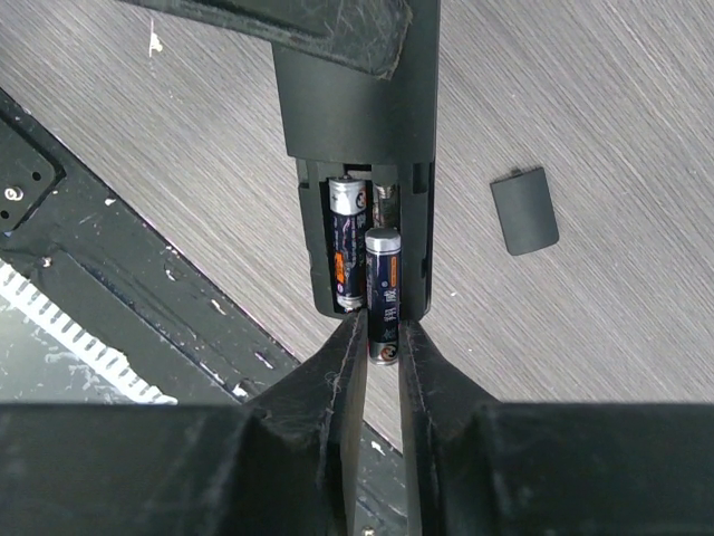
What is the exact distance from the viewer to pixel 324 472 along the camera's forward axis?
0.212 ft

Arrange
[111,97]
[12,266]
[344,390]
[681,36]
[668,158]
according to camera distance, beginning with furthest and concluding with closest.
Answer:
1. [12,266]
2. [111,97]
3. [668,158]
4. [681,36]
5. [344,390]

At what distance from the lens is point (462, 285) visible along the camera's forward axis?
0.361m

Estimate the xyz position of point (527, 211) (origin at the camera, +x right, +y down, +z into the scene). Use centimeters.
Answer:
(12.1, -4.0, 33.4)

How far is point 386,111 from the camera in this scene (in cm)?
11.3

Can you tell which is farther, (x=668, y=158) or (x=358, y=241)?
(x=668, y=158)

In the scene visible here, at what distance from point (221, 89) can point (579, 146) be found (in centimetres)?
24.8

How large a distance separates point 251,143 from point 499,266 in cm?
19.9

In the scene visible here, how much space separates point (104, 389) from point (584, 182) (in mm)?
410

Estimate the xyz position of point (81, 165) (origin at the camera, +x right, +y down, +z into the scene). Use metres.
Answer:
(-0.196, -0.073, 0.357)

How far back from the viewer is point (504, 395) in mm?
387

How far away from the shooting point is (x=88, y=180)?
35.9 cm

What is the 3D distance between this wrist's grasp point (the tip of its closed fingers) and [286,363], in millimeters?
258

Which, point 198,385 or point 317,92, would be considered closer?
point 317,92

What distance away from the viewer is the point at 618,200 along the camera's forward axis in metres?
0.332

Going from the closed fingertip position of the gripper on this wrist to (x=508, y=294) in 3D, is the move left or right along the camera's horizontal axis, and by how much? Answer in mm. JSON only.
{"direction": "right", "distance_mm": 108}

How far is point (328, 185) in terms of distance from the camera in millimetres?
130

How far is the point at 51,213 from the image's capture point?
36.8cm

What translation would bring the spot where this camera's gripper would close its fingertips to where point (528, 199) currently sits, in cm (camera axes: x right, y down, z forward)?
(11.3, -6.6, 18.2)

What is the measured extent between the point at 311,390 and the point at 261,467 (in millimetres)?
40

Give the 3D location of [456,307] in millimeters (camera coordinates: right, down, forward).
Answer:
(77, 31, 367)

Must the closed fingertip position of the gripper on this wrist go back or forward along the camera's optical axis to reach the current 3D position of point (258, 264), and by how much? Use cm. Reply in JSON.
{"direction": "forward", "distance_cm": 22.0}

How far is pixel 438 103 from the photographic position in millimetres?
323

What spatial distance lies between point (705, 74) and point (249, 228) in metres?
0.331

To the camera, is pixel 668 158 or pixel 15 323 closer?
pixel 668 158

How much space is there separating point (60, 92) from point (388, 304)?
0.321 meters

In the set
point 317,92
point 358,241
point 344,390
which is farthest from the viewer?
point 358,241
